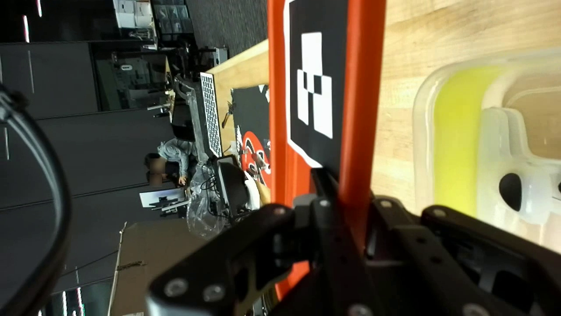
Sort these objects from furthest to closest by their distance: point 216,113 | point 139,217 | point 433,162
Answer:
point 139,217 > point 216,113 > point 433,162

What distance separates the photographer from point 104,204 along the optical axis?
4.619 meters

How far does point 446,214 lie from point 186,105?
4781 millimetres

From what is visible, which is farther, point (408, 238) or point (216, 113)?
point (216, 113)

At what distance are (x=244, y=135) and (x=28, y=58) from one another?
208.76 inches

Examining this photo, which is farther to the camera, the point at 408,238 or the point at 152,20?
the point at 152,20

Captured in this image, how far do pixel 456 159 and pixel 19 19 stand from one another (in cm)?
645.9

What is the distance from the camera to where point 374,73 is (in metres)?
0.108

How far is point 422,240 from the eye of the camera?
98 mm

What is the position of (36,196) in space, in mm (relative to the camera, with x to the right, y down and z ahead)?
(-3304, 520, 4340)

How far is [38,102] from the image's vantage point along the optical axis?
4.557 m

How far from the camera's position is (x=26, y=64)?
4546mm

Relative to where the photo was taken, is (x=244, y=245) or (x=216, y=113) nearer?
(x=244, y=245)

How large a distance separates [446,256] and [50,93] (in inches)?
224.60

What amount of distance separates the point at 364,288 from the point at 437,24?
0.257 meters

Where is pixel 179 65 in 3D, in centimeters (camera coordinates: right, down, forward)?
(-150.5, -137.7, 478.1)

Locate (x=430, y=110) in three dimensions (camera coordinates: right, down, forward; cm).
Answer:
(9.8, -3.1, 21.0)

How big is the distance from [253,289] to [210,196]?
104.0 cm

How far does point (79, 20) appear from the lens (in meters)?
5.058

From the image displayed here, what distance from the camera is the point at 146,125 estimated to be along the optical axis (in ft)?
15.764

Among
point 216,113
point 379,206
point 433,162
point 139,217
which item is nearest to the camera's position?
point 379,206

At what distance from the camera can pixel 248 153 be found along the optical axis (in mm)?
789

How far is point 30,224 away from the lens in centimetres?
430.8
